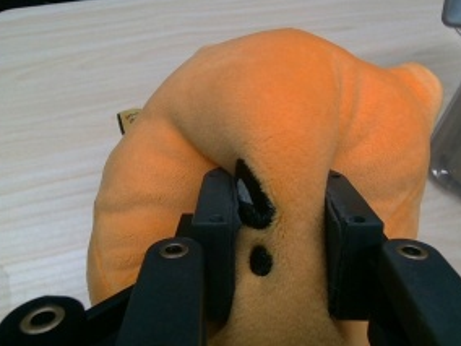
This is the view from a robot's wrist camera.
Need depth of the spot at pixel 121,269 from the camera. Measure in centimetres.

Around 9.7 centimetres.

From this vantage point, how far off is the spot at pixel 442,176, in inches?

Around 9.7 inches.

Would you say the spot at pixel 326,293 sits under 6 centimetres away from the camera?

No.

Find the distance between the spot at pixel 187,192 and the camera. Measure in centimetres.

Around 10.0 centimetres.

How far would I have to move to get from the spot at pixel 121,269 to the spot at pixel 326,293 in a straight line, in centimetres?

Around 5.5 centimetres.

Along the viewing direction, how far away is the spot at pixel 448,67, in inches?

Around 12.6 inches.

